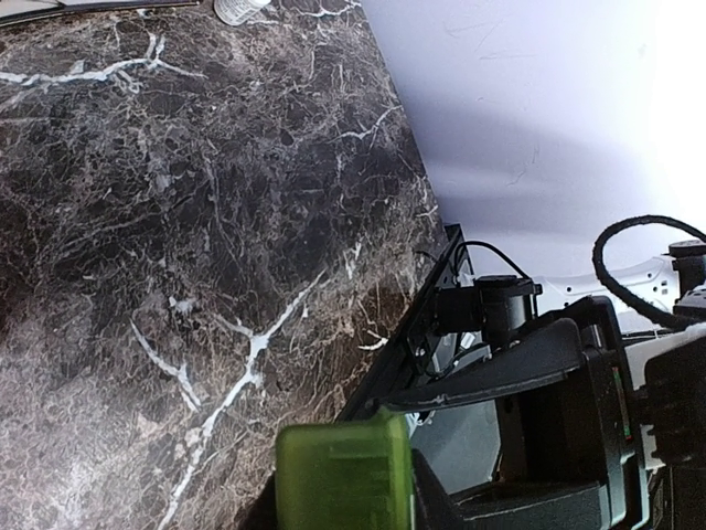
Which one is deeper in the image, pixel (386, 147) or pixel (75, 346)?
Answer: Pixel (386, 147)
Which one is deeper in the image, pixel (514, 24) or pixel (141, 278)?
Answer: Pixel (514, 24)
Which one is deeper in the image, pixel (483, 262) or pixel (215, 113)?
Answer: Pixel (483, 262)
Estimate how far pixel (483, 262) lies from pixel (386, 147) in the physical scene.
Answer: About 33.4 cm
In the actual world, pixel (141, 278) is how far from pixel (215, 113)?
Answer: About 13.7 cm
